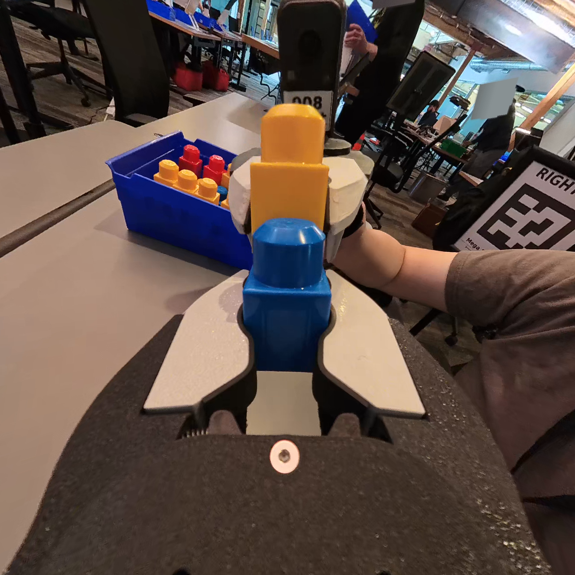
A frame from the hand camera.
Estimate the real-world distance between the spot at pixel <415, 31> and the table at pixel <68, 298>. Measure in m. Around 2.260 m.
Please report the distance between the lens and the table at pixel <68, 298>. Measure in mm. About 273 mm from the camera.
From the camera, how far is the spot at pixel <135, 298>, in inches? 11.9 in from the camera.
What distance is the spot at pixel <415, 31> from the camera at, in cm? That's 149.0 cm.
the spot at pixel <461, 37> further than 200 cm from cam yes
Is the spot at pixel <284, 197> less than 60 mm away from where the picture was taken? no
